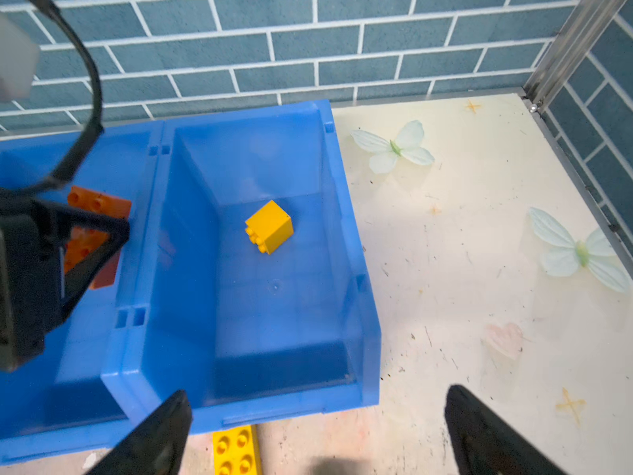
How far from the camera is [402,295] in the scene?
28.6 cm

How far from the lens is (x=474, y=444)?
7.7 cm

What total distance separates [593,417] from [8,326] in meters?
0.410

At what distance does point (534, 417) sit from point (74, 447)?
1.204 ft

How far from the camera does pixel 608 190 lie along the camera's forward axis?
383 millimetres

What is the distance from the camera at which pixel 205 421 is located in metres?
0.187

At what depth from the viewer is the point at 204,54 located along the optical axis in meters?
0.382

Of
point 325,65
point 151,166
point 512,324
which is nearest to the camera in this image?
point 151,166

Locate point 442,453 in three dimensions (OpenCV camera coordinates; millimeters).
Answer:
(106, 170, 222)

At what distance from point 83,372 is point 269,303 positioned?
186 mm

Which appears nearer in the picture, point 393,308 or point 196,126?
point 196,126

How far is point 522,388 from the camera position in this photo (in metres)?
0.245

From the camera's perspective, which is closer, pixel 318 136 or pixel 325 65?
pixel 318 136

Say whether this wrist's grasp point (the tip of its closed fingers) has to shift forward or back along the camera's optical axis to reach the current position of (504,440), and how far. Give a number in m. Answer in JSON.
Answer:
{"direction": "back", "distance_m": 0.026}

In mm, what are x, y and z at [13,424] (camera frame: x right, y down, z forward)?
(-237, 136, 199)

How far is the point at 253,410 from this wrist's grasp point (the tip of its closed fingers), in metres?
0.125

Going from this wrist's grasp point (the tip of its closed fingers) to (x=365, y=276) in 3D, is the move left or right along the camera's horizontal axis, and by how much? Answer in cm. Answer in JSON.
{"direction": "right", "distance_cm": 3.4}

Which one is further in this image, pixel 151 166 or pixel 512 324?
pixel 512 324

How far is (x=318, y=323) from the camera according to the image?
0.269 m

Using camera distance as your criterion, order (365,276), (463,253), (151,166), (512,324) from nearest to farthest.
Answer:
(365,276) < (151,166) < (512,324) < (463,253)

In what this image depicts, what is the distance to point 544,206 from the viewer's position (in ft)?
1.104

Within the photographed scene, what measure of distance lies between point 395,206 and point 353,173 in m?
0.071

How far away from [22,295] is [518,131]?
53.1 cm

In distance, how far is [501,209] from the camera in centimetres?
33.5

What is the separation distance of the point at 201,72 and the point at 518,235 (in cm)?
47.6

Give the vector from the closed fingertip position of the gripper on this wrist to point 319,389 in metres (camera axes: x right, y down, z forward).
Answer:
(0.004, 0.053, 0.104)

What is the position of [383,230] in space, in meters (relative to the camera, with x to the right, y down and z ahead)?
(0.080, -0.007, 0.323)
